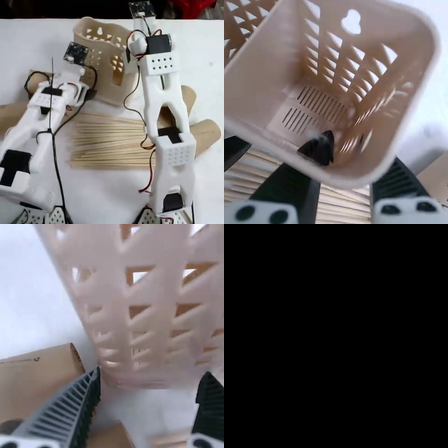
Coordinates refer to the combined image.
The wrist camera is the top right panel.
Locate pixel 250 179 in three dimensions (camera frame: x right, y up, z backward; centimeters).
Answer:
(-9.4, -7.5, -24.0)

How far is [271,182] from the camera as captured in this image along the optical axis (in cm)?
9.6

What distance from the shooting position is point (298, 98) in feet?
0.674

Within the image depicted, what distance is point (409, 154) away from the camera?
0.224m

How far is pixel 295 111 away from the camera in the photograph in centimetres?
20.5

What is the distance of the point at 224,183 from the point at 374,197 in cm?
21.6

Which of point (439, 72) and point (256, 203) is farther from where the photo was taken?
point (439, 72)

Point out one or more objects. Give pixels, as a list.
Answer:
- basket [265, 70]

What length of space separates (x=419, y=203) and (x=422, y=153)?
6.19 inches

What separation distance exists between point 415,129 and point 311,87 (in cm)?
11.6

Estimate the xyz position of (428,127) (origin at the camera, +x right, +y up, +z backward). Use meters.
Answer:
(0.098, -0.017, -0.219)

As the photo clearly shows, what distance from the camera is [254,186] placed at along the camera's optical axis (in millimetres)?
242

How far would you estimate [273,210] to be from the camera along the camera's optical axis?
0.078 metres

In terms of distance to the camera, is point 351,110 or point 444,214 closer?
point 444,214

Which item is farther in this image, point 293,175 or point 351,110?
point 351,110

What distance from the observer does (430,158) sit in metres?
0.223

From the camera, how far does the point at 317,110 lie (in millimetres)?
206

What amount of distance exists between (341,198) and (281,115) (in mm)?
117
